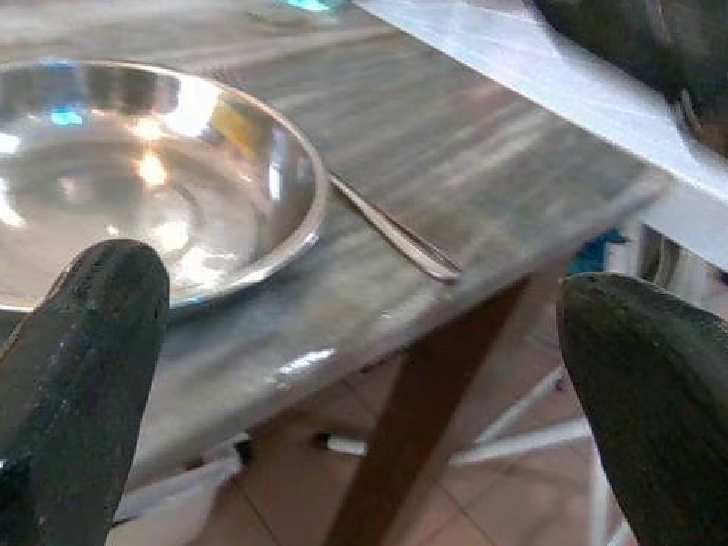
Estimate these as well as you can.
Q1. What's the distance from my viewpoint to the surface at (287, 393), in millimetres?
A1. About 194 mm from the camera.

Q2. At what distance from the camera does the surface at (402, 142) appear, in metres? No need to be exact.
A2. It's about 0.34 m away.

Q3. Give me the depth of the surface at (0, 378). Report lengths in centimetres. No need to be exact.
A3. Its depth is about 6 cm.

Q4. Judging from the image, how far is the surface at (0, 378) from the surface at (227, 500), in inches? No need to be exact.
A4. It's about 37 in.

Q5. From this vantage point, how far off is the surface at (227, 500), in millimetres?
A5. It's about 914 mm away.

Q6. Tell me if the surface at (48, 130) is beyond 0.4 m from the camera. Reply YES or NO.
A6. NO

